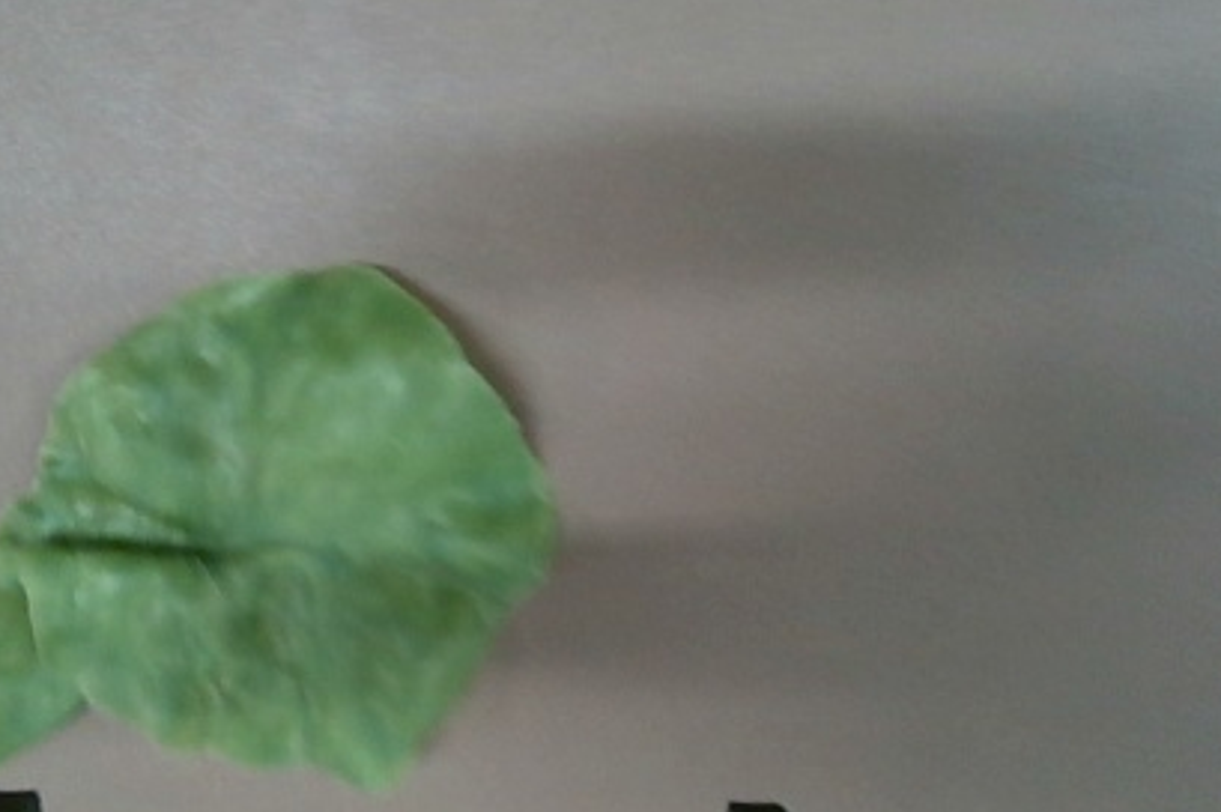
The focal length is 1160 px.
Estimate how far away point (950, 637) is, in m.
0.26
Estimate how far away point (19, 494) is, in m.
0.27
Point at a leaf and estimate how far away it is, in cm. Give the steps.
Position in the image: (267, 535)
Edges: (5, 517), (554, 533)
Apparent span = √((554 - 5)² + (533 - 517)²) = 549 px
Physical span ≈ 12.6 cm
Distance from the camera = focal length × physical span / apparent span = 1160 × 12.6 / 549 = 26.6 cm
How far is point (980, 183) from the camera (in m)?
0.24
